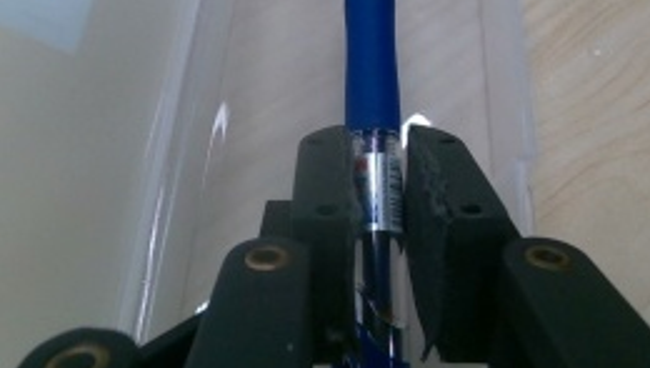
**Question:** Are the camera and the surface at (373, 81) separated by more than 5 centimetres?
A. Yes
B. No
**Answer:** A

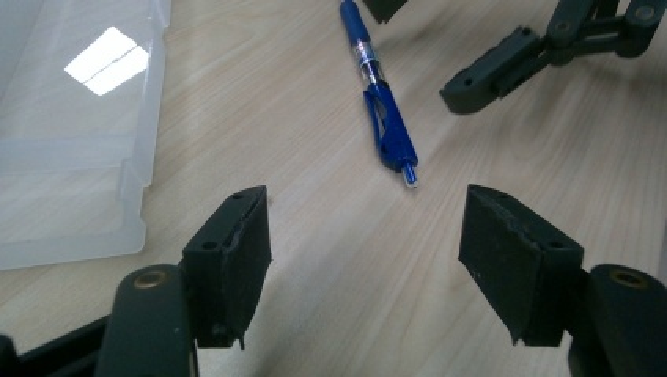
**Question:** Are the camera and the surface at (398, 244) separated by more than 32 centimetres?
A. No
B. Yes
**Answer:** A

